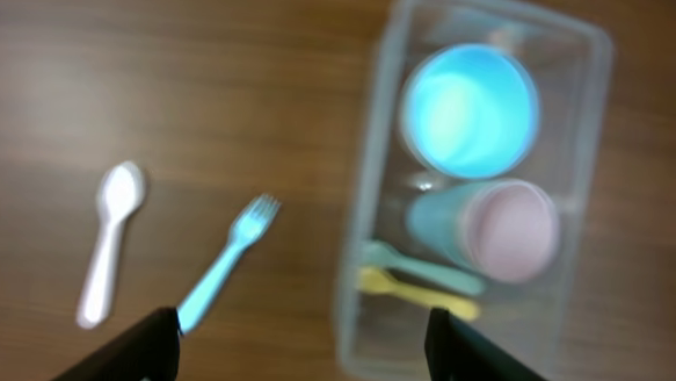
[request] A person stands in front of the camera, facing it. Which of their hands, right or left, is nearer to the blue cup?
[reply] Left.
[request] When the blue cup is dragged toward the photo's centre, which side of it leads, right or left?
[reply] Left.
